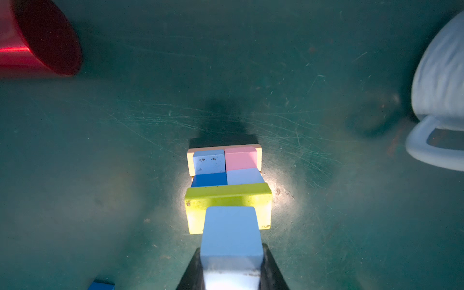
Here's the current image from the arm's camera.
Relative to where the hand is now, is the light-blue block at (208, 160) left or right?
Should be left.
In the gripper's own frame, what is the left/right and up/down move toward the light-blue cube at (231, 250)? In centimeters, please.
Translate 0.2 cm to the right and 1.6 cm up.
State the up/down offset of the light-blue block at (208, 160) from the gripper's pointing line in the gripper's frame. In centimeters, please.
The light-blue block at (208, 160) is 2.0 cm up.
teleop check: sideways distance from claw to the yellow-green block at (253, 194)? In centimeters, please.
About 1.9 cm to the right, I think.
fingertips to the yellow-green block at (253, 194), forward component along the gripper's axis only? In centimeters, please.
2.9 cm or so.
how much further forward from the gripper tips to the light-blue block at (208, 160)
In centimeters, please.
That'd be 7.2 cm.
